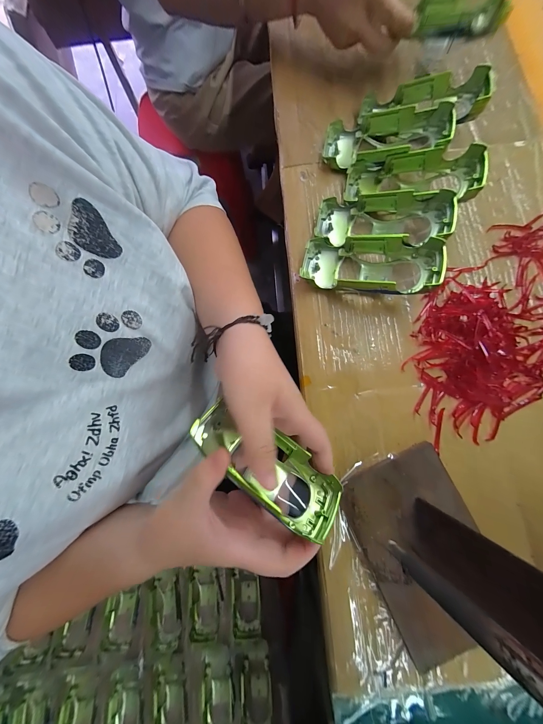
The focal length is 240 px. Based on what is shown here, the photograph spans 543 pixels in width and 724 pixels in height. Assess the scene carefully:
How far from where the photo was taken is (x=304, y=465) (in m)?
0.222

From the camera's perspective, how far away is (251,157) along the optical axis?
1040 mm

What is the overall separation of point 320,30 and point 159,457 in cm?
55.8

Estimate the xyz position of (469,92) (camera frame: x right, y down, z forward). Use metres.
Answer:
(0.226, -0.308, 0.278)

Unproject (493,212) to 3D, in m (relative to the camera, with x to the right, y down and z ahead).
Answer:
(0.256, -0.172, 0.280)

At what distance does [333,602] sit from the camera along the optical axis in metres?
0.214

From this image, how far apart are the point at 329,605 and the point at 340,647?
29 mm

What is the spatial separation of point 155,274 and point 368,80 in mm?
418

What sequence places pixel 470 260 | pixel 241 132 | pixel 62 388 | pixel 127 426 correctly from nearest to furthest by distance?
pixel 62 388
pixel 127 426
pixel 470 260
pixel 241 132

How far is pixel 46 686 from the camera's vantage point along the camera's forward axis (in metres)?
0.436

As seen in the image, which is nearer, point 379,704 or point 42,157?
point 42,157

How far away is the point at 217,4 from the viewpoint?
33.2 cm

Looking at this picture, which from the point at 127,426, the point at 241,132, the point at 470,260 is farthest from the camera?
the point at 241,132

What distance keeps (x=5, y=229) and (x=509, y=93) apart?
1.815 feet

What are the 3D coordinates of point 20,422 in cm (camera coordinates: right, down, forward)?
(-17.6, 4.2, 17.1)

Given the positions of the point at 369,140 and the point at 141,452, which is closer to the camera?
the point at 141,452

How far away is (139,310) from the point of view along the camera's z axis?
0.214 meters

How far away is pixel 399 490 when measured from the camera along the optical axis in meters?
0.218

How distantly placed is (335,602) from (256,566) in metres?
0.093

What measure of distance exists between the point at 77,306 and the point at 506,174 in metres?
0.474

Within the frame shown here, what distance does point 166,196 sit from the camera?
9.57 inches

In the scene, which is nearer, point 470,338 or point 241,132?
point 470,338

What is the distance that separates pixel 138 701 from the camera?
17.21 inches
